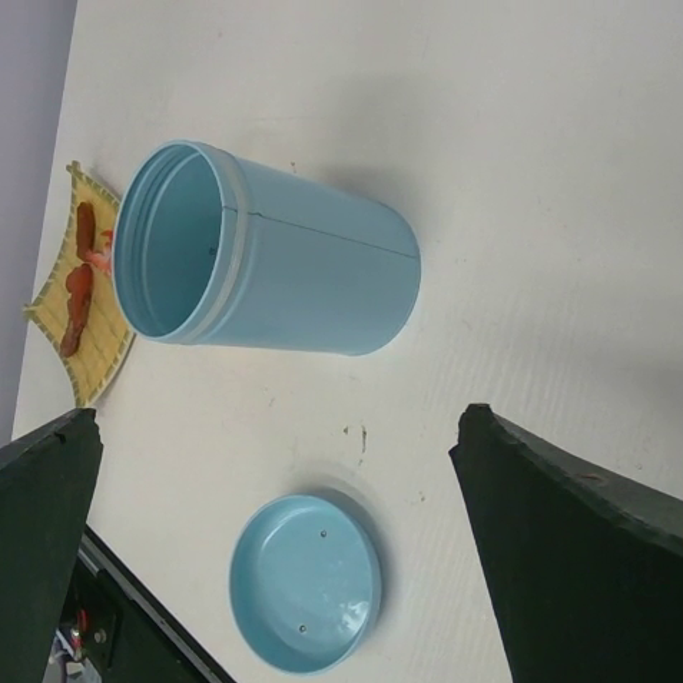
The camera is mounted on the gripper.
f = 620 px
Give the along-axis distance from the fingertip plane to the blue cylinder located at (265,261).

13.9 cm

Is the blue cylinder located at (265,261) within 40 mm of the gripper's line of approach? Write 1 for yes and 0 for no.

0

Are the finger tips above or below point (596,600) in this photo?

above

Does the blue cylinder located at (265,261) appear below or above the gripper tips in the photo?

above

